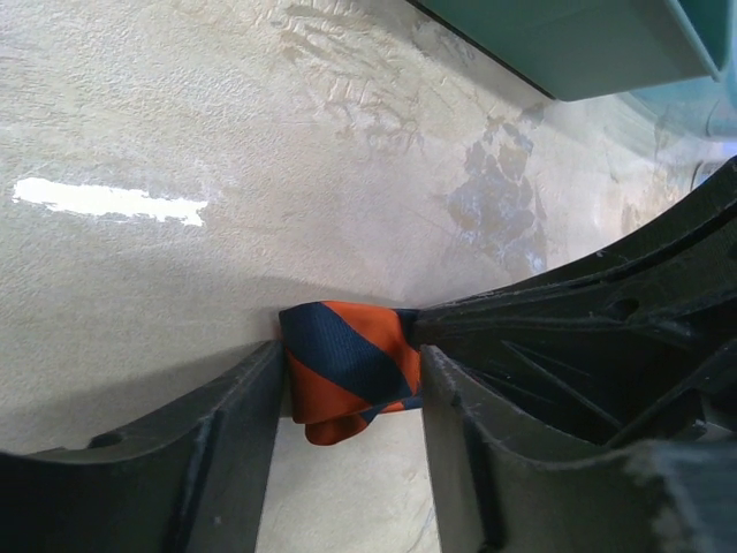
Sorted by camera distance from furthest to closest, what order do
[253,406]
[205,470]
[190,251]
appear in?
[190,251] → [253,406] → [205,470]

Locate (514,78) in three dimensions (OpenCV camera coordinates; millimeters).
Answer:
(77, -113, 249)

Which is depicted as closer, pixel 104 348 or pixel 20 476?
pixel 20 476

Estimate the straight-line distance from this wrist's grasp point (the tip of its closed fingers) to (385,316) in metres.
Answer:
0.023

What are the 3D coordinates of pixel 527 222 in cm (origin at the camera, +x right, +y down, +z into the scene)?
(9.0, -3.4, 26.5)

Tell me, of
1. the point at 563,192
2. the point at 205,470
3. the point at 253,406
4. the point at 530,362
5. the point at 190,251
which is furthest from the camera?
the point at 563,192

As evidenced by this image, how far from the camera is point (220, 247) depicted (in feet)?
0.454

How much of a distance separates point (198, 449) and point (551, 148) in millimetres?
274

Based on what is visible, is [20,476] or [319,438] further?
[319,438]

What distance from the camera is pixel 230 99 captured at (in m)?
0.139

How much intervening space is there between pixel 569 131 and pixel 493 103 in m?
0.092

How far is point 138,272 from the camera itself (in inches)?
4.83

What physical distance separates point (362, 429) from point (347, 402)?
0.019m

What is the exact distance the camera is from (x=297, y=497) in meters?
0.161

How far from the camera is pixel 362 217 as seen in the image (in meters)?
0.177

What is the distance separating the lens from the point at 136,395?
12.3cm

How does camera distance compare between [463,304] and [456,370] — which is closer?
[456,370]

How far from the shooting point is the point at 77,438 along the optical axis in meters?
0.114

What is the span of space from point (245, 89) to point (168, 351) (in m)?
0.085

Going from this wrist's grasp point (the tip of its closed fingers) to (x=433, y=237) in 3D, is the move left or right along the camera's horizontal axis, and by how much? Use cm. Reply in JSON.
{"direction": "right", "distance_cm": 3.5}

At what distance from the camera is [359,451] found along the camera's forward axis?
0.181 m

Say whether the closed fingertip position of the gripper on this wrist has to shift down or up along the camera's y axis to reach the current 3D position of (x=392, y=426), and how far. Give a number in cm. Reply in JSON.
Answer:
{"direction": "down", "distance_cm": 3.9}

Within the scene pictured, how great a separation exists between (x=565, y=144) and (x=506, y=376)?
193mm

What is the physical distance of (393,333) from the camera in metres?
0.166

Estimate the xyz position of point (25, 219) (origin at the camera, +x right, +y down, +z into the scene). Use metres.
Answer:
(-0.083, -0.014, 0.105)

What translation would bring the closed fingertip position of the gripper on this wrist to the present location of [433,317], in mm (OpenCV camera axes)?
(30, -10, 26)

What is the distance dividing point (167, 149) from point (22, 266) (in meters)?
0.047
